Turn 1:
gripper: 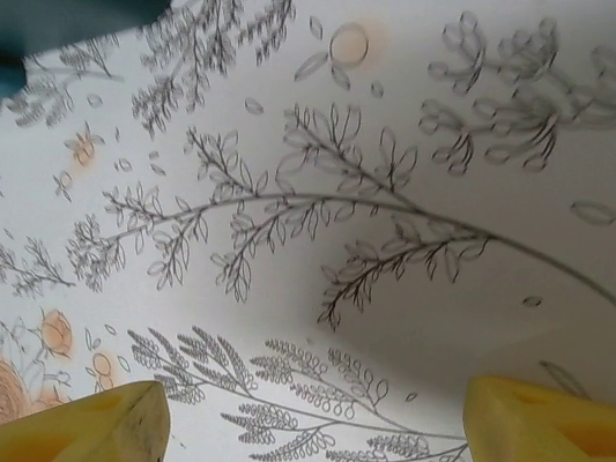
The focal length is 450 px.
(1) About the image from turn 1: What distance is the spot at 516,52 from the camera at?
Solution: approximately 82 mm
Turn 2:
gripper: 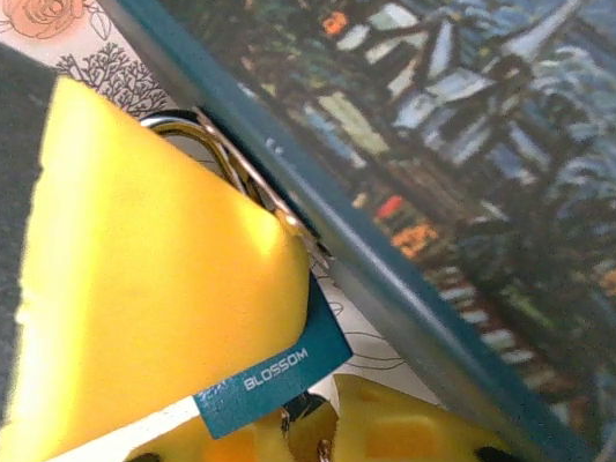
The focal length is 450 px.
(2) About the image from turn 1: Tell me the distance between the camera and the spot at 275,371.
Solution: approximately 118 mm
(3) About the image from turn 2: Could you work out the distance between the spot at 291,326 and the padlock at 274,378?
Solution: approximately 9 mm
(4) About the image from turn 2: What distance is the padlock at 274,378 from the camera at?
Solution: approximately 64 mm
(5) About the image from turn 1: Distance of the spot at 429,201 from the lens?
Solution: approximately 93 mm
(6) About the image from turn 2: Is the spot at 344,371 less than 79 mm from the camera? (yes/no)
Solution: no
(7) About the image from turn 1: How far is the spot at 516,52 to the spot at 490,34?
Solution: approximately 6 mm
